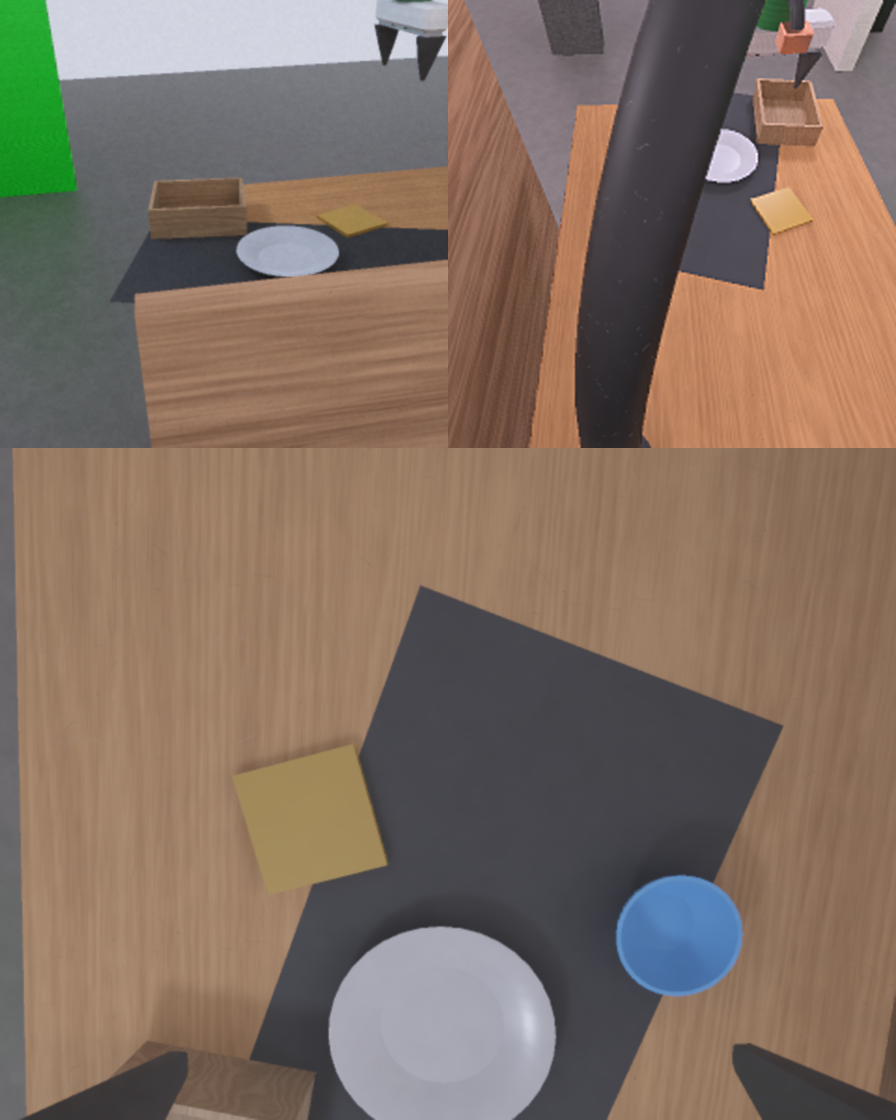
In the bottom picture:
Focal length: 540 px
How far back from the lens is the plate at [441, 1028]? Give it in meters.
I'd estimate 0.404 m.
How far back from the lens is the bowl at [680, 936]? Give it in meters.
I'd estimate 0.393 m.
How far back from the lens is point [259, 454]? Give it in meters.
I'd estimate 0.368 m.
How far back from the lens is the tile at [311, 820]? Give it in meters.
I'd estimate 0.387 m.
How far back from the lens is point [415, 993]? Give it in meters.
I'd estimate 0.402 m.
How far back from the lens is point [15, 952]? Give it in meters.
I'd estimate 1.056 m.
